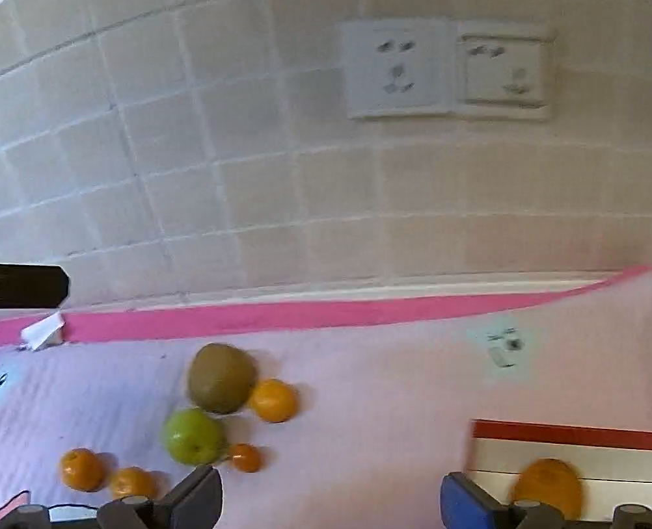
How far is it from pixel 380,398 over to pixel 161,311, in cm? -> 26.5 cm.
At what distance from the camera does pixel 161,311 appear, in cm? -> 52.1 cm.
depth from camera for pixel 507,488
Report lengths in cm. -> 32.5 cm.
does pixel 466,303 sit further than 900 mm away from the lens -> No.
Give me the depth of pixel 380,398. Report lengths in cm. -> 41.6 cm.
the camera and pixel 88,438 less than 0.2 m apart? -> No.
